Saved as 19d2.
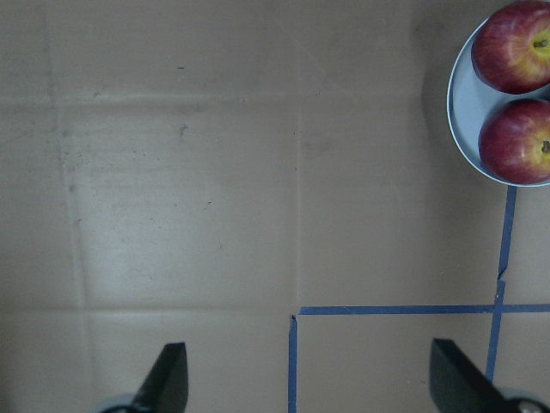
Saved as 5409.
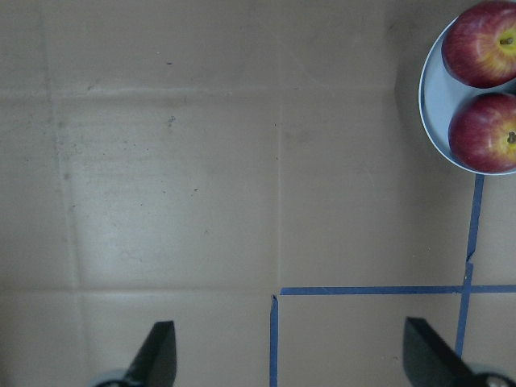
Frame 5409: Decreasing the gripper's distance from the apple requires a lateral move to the right.
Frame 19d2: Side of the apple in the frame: right.
